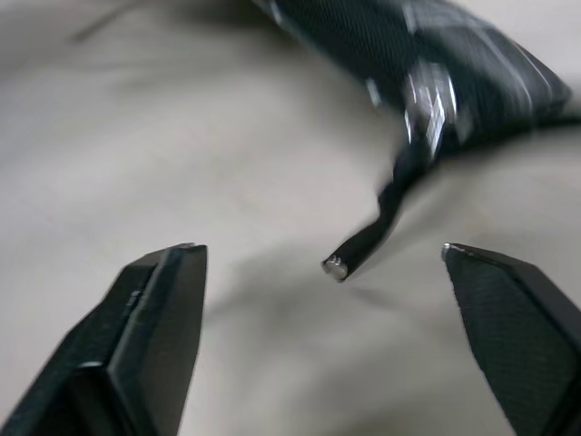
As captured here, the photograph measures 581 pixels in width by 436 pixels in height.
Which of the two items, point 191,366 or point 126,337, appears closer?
point 126,337

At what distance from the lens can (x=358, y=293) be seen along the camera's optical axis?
12.2cm

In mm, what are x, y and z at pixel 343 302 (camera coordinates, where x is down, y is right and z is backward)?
(29, 20, -122)

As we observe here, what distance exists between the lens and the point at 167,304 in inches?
2.62

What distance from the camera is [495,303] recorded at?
0.253 ft

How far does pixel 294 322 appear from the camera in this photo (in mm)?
119

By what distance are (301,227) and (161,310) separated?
0.08 meters

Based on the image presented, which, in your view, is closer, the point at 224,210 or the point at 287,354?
the point at 287,354

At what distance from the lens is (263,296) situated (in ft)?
0.41

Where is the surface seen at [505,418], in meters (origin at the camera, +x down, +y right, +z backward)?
(0.042, 0.046, -0.074)

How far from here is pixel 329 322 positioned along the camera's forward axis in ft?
0.39

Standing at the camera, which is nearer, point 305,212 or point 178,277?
point 178,277

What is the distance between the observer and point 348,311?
0.12 m

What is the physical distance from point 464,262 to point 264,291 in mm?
65

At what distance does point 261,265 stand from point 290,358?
35mm

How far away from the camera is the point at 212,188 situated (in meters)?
0.15

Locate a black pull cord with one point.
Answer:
(368,239)

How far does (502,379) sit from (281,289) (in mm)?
71
